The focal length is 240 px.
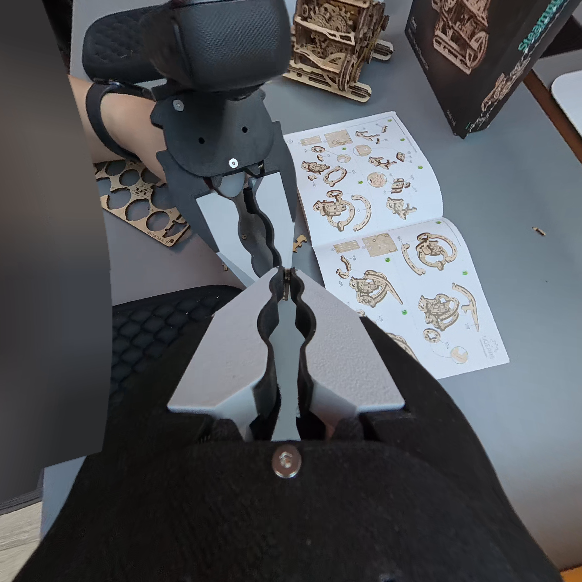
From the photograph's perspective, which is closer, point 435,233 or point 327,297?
point 327,297

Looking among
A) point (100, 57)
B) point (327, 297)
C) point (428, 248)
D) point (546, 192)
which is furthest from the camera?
point (100, 57)

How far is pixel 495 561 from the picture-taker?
0.038 meters

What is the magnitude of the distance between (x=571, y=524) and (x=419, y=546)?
0.881 feet

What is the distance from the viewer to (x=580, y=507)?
183mm

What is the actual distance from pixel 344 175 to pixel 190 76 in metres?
0.203

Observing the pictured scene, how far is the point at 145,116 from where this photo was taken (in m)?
0.191

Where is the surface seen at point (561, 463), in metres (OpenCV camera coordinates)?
(0.212, 0.136, 0.192)

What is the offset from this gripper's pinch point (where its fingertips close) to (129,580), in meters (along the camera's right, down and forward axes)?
(-0.023, 0.057, -0.116)

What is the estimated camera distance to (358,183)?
0.256m

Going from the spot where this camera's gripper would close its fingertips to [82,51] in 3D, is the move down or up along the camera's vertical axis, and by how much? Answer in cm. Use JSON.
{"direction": "up", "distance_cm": 31.7}

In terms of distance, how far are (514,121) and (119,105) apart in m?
0.413

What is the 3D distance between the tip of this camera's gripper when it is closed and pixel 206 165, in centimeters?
8.9

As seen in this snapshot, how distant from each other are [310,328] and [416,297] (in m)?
0.171

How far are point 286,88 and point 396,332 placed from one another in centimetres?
33.5

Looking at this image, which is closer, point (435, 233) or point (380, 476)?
point (380, 476)

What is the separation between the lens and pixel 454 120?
0.280m

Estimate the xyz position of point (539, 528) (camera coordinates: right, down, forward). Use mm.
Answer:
(184, 176, 181)

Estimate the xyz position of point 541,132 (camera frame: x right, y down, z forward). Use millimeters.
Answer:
(286, -182, 279)

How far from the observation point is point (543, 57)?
310 millimetres

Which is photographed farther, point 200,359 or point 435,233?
point 435,233

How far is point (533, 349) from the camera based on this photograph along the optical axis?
0.709ft

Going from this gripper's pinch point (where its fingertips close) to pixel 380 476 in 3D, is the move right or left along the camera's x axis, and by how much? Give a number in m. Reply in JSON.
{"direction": "right", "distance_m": 0.019}

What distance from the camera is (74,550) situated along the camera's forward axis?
0.040 meters

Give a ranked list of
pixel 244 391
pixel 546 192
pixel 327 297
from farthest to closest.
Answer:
pixel 546 192
pixel 327 297
pixel 244 391

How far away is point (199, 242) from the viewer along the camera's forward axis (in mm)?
264

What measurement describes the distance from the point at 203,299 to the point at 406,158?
259mm
